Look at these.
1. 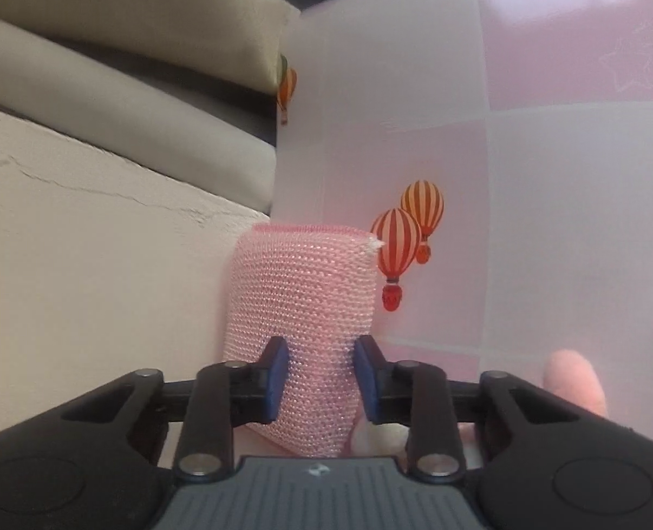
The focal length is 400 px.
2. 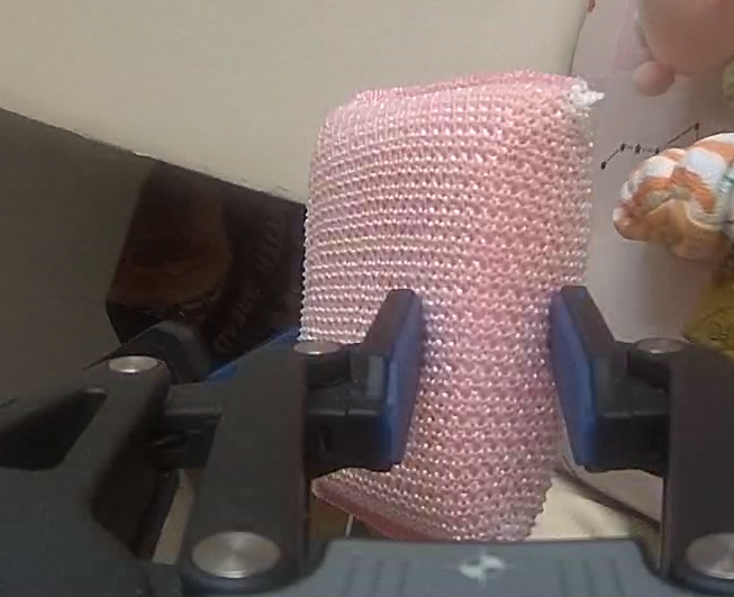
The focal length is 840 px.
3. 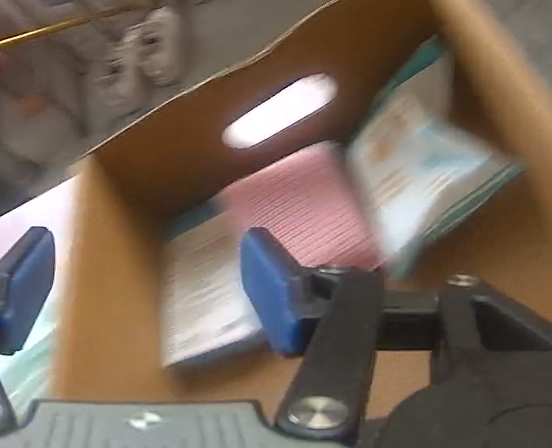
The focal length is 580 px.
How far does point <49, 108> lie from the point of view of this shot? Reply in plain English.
About 1.643 m.
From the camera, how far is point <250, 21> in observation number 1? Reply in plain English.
Maybe 0.279 m.
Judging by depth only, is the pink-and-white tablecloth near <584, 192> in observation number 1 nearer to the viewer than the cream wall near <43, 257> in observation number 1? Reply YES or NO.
YES
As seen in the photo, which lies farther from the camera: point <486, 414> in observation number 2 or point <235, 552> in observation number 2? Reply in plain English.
It's point <486, 414> in observation number 2.
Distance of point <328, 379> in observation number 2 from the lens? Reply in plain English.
0.103 m or so.
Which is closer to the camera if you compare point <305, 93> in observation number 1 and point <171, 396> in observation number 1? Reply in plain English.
It looks like point <171, 396> in observation number 1 is nearer.
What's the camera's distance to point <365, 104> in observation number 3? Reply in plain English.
I'd estimate 0.416 m.
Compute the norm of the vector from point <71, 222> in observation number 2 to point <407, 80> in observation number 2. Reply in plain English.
Roughly 0.424 m in a straight line.
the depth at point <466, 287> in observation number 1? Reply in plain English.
Depth: 0.165 m.
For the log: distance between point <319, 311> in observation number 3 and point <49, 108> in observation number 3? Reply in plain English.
Around 1.734 m, point to point.
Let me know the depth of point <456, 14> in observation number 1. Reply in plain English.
Approximately 0.184 m.
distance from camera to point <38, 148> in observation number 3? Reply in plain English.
Estimated at 1.584 m.
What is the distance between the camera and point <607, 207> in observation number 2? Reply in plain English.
Close to 0.476 m.
